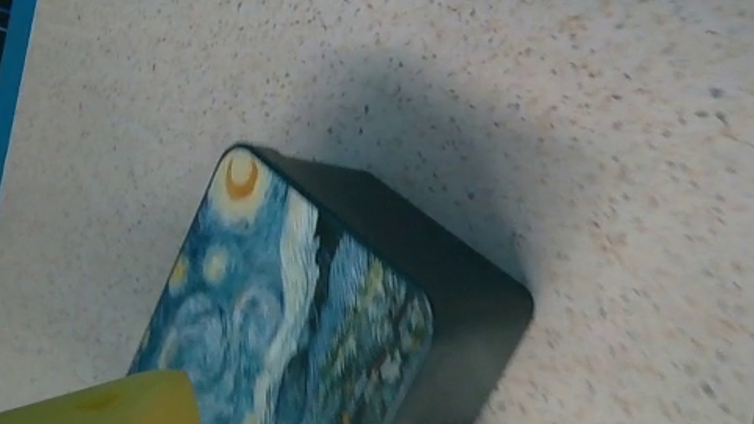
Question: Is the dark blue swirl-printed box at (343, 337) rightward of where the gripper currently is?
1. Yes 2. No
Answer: 2

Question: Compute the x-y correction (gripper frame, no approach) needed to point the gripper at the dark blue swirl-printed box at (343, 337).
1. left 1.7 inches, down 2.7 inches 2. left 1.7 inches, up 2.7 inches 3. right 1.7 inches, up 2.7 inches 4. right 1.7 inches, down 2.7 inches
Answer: 1

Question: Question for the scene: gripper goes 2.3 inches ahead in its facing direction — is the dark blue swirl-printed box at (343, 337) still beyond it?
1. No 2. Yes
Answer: 2

